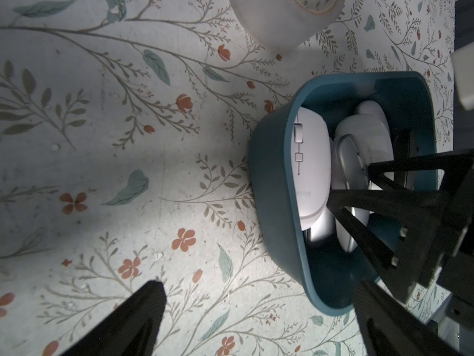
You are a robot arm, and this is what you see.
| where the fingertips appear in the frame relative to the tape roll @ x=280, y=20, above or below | below |
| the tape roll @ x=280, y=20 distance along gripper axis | 12.6cm |
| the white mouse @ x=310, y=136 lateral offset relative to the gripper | 4.3cm right |
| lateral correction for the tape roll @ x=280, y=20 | right |
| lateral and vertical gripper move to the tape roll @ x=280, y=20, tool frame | 1.8cm right, 11.7cm up |
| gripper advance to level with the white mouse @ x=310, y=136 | 9.5cm |
